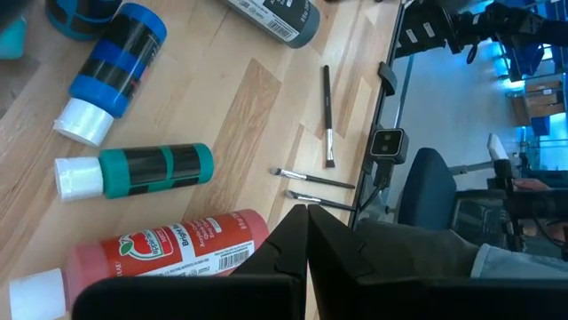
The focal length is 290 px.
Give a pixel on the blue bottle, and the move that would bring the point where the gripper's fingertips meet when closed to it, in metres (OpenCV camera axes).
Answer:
(114, 67), offset (-0.120, -0.080, 0.073)

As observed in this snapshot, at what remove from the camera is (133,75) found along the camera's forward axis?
192mm

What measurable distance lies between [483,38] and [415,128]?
1993mm

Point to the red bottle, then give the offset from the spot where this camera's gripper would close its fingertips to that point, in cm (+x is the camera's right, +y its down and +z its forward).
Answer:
(169, 253), offset (-8.7, 4.1, 7.9)

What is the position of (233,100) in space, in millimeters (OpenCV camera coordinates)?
(-51, -62, 282)

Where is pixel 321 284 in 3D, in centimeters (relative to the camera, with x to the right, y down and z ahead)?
(1.1, 3.6, 8.5)

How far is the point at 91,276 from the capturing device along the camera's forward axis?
0.16 m

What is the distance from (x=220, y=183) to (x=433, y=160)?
139.7cm

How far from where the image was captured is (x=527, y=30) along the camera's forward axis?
0.62 meters

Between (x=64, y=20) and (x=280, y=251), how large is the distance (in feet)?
0.67

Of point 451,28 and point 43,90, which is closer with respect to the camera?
point 43,90

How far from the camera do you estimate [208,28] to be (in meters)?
0.26

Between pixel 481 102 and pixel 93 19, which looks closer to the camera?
pixel 93 19

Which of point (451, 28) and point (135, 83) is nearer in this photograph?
point (135, 83)

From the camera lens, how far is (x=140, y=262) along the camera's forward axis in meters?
0.18

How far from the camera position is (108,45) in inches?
7.22

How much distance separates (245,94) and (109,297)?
0.889 ft

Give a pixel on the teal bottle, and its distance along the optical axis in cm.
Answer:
(133, 171), 18.8 cm

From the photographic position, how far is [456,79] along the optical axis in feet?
10.88

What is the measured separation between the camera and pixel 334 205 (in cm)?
37.8
